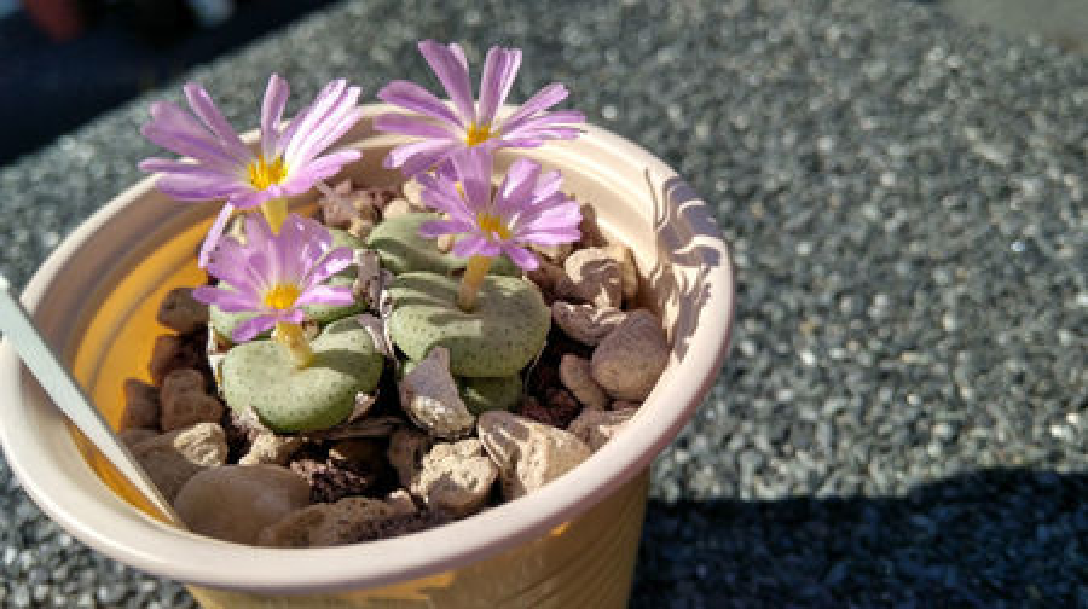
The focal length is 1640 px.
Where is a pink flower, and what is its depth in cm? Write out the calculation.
Pixel: (247, 165)
Endpoints: (143, 170), (361, 117)
Apparent size = sqrt((361 - 143)^2 + (170 - 117)^2) = 224 px
True size: about 2.4 cm
Depth = focal length * true size / apparent size = 1640 * 2.4 / 224 = 17.6 cm
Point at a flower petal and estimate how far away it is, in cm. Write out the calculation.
Pixel: (187, 136)
Endpoints: (151, 114), (238, 167)
Apparent size = sqrt((238 - 151)^2 + (167 - 114)^2) = 102 px
True size: about 1.1 cm
Depth = focal length * true size / apparent size = 1640 * 1.1 / 102 = 17.7 cm
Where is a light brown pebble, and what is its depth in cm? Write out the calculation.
Pixel: (332, 523)
Endpoints: (257, 540), (414, 506)
Apparent size = sqrt((414 - 257)^2 + (540 - 506)^2) = 161 px
True size: about 1.8 cm
Depth = focal length * true size / apparent size = 1640 * 1.8 / 161 = 18.3 cm
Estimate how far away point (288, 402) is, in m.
0.18
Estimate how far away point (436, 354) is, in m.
0.18
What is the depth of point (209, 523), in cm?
17.9
